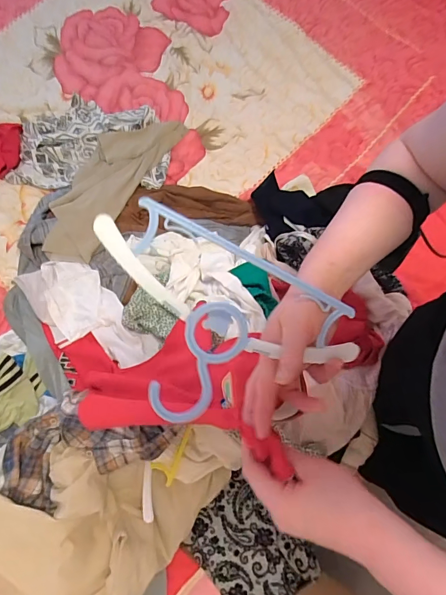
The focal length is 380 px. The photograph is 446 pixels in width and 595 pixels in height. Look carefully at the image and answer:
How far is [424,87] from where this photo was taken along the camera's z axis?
1.003m

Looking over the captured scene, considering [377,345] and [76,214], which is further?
[76,214]

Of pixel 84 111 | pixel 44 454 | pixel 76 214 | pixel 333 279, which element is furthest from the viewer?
pixel 84 111

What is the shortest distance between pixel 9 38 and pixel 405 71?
1157 mm

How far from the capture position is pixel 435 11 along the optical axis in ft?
3.347

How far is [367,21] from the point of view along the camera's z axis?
1032 mm

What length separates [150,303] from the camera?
830mm

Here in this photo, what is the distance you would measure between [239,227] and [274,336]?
60.3cm

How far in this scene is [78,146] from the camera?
95.3 cm

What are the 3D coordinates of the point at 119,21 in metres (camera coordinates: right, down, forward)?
(-0.305, -0.814, 1.014)

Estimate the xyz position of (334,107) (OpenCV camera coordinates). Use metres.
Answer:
(0.302, -0.518, 0.994)

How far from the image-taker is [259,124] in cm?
96.8

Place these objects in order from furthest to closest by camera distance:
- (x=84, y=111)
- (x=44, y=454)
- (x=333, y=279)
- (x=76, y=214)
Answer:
1. (x=84, y=111)
2. (x=76, y=214)
3. (x=44, y=454)
4. (x=333, y=279)

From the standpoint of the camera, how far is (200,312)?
0.339 m

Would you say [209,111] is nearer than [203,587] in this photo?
No

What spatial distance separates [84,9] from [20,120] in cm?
41.3

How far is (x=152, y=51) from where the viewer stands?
3.288 feet

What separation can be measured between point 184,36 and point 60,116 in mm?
428

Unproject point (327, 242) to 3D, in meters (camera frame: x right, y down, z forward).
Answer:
(0.110, -0.060, 0.402)

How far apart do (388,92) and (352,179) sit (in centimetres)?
28.4

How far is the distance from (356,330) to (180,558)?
21.58 inches

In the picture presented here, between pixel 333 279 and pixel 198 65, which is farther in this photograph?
pixel 198 65

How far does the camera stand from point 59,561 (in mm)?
669
